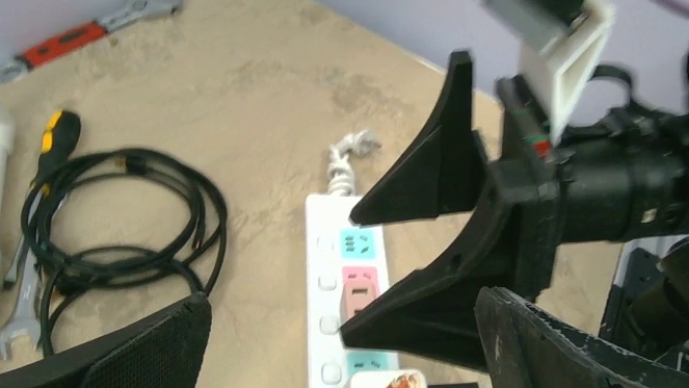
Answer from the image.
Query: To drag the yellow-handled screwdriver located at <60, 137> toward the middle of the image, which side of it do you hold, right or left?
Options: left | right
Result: right
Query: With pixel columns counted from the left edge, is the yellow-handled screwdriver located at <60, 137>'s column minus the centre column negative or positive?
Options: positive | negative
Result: negative
